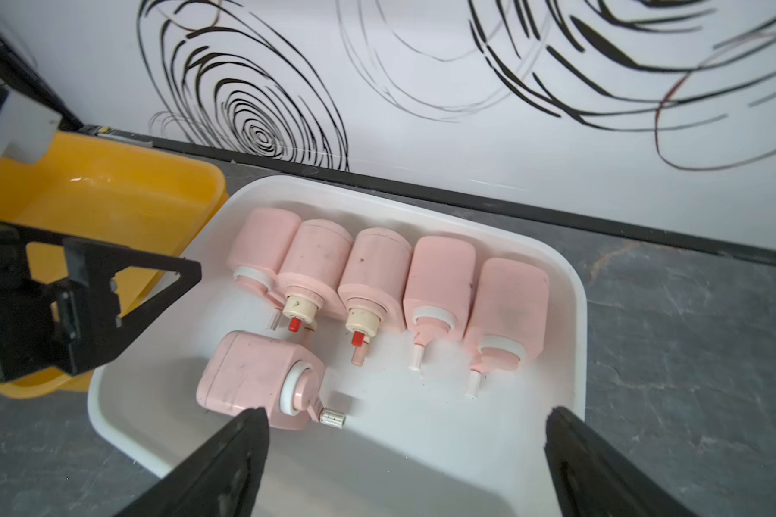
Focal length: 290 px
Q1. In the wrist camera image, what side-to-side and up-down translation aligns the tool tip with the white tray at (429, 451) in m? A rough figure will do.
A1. Right: 0.02 m; down: 0.16 m.

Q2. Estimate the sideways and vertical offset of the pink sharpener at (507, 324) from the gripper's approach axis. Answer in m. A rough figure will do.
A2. Right: 0.07 m; down: 0.05 m.

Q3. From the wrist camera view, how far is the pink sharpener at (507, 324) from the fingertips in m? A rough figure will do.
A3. Approximately 0.14 m.

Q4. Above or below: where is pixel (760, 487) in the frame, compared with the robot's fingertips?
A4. Below.

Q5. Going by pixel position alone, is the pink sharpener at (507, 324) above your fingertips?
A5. Yes.

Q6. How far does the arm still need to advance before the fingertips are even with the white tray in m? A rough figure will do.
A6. Approximately 0.09 m.

